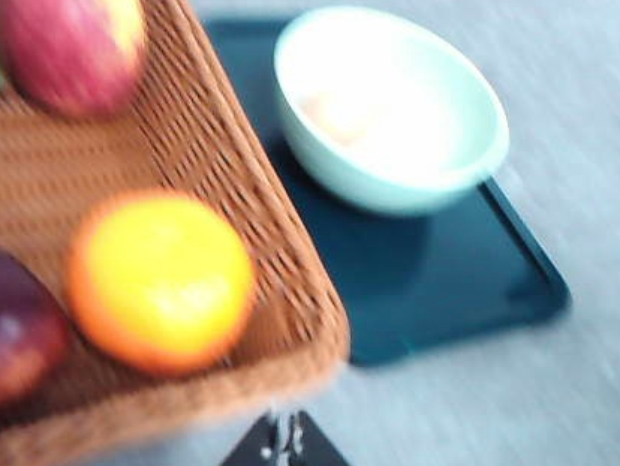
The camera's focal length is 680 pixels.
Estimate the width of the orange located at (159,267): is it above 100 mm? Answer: no
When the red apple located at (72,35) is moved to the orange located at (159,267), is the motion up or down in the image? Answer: down
